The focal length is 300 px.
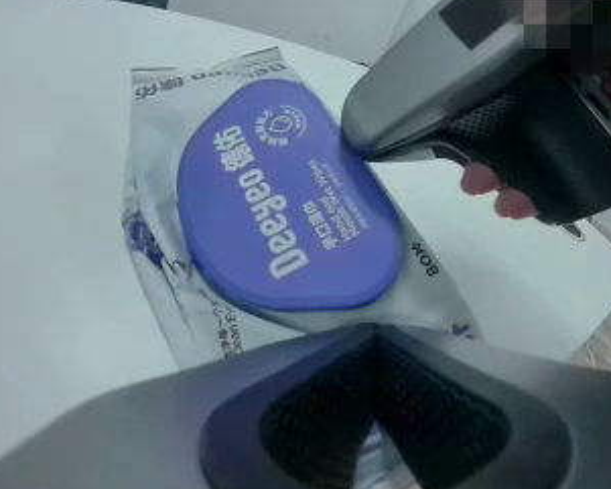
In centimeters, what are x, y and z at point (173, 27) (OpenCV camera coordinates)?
(-21.6, -31.3, 38.6)

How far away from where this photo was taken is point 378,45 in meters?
3.914

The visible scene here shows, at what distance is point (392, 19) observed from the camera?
360.3cm

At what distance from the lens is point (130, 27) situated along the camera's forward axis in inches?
13.14

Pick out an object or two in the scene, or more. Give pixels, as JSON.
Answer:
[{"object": "lid", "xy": [285, 218]}]

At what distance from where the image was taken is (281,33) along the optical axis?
2.778 metres

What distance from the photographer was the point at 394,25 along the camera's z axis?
3.689 meters

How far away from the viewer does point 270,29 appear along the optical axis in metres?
2.667

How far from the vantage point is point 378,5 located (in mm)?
3225

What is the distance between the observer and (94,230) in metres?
0.155
